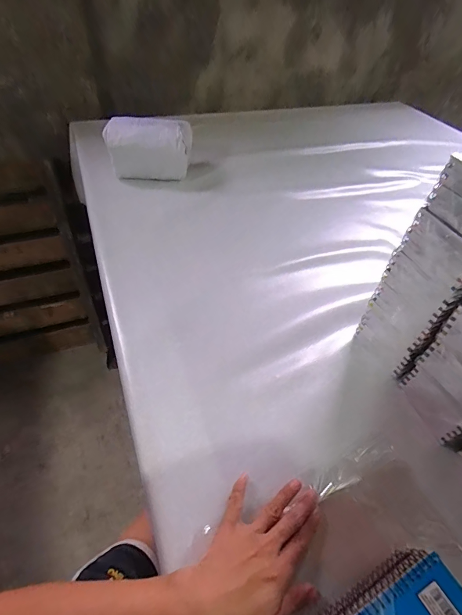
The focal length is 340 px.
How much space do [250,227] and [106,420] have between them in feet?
2.91

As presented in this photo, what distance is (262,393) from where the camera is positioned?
0.45 meters

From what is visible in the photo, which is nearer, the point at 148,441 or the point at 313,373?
the point at 148,441

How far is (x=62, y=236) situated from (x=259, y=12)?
0.94 meters

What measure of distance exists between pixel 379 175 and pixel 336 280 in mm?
507

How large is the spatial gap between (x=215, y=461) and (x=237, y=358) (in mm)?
145

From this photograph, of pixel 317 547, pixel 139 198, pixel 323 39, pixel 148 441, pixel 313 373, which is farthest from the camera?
pixel 323 39

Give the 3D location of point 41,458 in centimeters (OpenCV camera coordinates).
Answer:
(-61.6, 49.2, 110.6)

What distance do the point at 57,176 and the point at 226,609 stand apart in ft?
3.60

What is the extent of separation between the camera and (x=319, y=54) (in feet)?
3.84

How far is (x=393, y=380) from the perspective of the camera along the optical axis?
0.48 m

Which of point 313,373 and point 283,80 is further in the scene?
point 283,80

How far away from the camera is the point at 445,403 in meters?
0.41

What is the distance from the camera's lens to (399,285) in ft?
1.40

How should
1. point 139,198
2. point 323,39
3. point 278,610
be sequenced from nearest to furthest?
point 278,610
point 139,198
point 323,39

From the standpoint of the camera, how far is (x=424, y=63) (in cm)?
129.0

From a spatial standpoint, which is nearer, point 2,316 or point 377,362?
point 377,362

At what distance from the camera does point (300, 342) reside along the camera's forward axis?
1.712ft

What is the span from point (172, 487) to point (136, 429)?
7.8 cm

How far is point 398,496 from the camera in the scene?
375 millimetres

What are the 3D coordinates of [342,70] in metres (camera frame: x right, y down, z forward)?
(0.405, -0.864, 1.234)

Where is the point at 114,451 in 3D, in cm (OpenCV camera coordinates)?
(-38.9, 48.2, 113.7)

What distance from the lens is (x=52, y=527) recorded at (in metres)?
0.99
